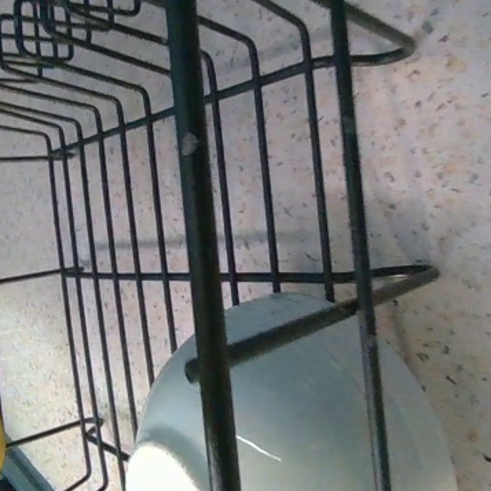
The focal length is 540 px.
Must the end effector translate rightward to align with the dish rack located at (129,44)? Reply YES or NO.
NO
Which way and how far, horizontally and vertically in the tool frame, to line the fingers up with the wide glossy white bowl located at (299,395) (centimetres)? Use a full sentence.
The gripper should go 0.9 cm to the right and 3.7 cm down.
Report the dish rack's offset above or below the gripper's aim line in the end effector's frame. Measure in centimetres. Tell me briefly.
Shift 2.6 cm up to line up.
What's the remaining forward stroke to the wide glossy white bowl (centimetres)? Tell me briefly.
4.4 cm.
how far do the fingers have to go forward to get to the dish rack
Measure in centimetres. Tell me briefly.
26.2 cm.
